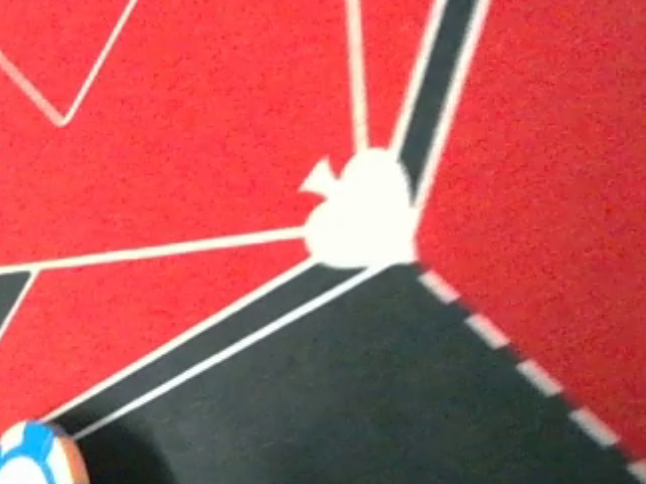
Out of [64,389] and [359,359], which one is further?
[64,389]

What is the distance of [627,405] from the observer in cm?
8.4

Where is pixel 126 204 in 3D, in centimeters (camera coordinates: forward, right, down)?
(11.8, -3.0, -0.6)

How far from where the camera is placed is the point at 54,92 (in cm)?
12.7

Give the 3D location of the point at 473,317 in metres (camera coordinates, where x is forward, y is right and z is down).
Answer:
(0.092, 0.017, 0.009)

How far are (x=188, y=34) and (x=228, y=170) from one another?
0.85 inches

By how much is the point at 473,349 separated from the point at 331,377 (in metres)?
0.019

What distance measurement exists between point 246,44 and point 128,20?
2.3 centimetres

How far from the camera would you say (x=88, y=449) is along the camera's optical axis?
0.119 m

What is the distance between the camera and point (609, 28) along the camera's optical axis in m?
0.088

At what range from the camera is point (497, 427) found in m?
0.090

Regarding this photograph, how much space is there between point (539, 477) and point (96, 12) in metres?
0.094

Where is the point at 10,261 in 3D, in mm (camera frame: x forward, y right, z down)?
(130, -54, 3)

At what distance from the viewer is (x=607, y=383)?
0.085 m

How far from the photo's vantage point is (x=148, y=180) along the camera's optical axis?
0.117 m

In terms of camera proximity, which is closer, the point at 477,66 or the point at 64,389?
the point at 477,66

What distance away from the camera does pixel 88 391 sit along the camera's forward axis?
0.120 m

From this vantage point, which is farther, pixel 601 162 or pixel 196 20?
pixel 196 20

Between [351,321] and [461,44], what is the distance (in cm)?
3.5

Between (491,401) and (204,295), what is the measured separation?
0.043 m

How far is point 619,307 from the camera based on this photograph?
0.085m
